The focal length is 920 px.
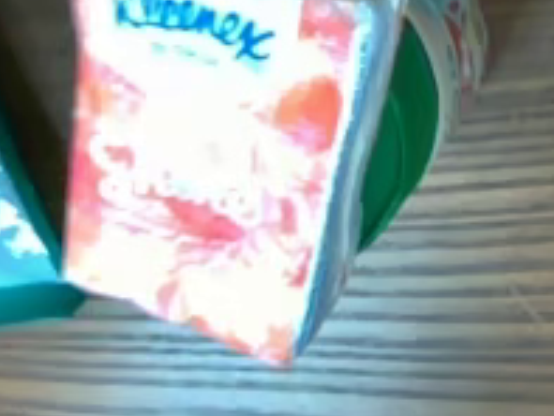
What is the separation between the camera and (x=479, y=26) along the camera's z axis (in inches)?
8.87

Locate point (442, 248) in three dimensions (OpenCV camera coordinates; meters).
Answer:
(0.050, 0.012, 0.275)

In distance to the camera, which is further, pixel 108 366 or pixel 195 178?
pixel 108 366

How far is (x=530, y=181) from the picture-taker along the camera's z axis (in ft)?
0.84

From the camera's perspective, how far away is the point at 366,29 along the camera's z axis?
0.467ft

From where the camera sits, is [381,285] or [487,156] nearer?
[487,156]

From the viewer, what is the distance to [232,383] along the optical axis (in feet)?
1.10

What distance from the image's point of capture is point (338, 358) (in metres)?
0.31

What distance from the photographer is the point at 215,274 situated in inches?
6.69

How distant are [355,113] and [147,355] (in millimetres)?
217

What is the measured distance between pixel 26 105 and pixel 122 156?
0.16 metres

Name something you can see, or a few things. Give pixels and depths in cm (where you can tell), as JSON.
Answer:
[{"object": "Kleenex pack", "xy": [215, 147], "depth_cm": 15.8}, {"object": "round tub", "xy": [417, 63]}]

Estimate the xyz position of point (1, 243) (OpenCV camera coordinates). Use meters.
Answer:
(-0.095, 0.012, 0.323)

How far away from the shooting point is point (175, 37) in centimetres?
15.0

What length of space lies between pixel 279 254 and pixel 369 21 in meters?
0.04

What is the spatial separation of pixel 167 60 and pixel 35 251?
18.4cm

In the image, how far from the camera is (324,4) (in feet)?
0.46
